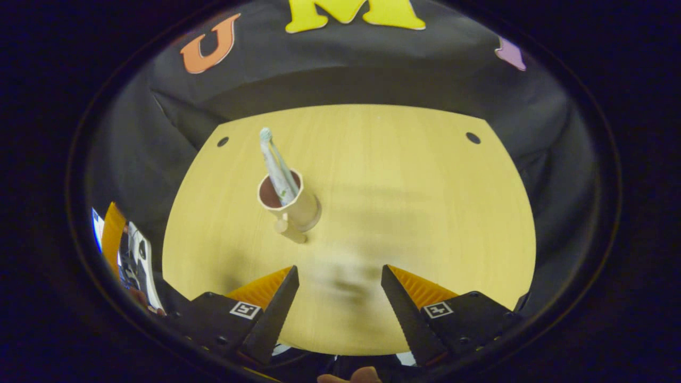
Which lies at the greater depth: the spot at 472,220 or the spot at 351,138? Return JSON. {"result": "spot at 351,138"}
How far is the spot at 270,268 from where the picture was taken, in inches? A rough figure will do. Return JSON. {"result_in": 11}
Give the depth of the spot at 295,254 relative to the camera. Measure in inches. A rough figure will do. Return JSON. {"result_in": 12}
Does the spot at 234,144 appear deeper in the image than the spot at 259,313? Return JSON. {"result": true}
